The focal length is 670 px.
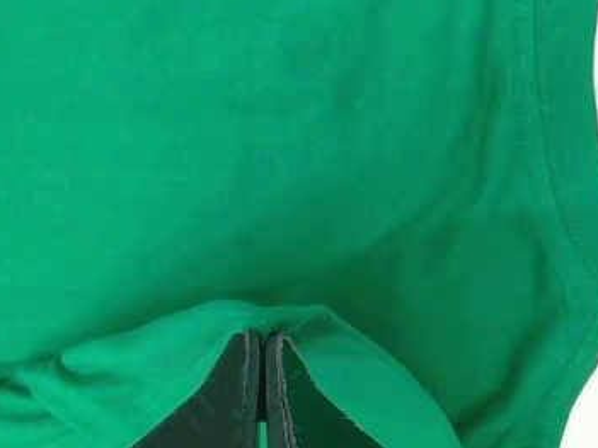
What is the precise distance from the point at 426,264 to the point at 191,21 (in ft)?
0.40

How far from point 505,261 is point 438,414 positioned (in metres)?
0.06

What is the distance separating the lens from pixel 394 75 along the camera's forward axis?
0.23 meters

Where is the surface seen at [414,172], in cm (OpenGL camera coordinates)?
(4.1, 1.8, -24.2)

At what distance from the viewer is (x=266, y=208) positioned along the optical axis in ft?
0.84

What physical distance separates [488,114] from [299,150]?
6.7cm

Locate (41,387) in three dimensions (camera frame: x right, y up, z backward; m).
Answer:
(-0.118, -0.075, -0.298)

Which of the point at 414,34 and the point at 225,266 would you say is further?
the point at 225,266

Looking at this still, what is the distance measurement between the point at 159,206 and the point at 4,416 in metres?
0.14

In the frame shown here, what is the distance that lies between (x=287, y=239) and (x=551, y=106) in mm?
103

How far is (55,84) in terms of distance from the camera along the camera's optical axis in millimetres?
262

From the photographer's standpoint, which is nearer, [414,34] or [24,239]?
[414,34]

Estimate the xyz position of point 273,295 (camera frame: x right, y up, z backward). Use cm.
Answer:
(-1.0, -2.9, -26.6)

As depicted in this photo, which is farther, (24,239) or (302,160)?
(24,239)

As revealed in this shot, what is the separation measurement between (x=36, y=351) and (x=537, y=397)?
0.705 ft

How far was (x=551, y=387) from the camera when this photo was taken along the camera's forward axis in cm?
24.9

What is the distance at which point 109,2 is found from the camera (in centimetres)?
24.9

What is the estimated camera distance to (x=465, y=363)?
256mm

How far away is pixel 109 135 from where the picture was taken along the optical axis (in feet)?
0.86

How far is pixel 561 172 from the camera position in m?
0.23

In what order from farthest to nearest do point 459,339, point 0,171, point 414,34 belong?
point 0,171
point 459,339
point 414,34

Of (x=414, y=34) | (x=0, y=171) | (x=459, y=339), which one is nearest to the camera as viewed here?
(x=414, y=34)

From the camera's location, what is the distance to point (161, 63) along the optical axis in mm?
251
